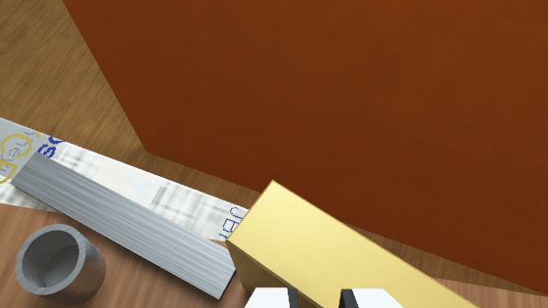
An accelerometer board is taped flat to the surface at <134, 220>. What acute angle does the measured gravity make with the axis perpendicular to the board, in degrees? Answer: 0
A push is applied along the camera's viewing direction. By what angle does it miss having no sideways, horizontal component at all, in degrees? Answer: 30
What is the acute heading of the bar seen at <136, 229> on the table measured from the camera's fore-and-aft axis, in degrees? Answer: 60
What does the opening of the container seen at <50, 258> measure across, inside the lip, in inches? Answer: 1.0
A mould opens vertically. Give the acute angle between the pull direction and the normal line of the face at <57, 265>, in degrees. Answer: 0
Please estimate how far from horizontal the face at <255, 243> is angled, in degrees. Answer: 0
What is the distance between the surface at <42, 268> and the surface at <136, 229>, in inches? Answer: 1.8
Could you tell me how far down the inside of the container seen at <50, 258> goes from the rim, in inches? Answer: 0.8
